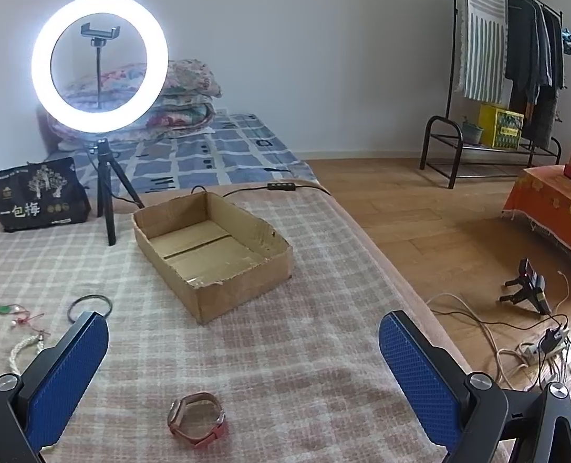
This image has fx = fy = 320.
camera-to-red strap near (198, 419) distance (inches)	11.3
depth to the point at (102, 299) (inches)	16.6
the point at (103, 64) distance from lens (inches)	53.6
the point at (73, 217) or the point at (186, 357) in front	point at (186, 357)
3D dist the point at (102, 299) to the red strap near (198, 419) (inches)	9.8
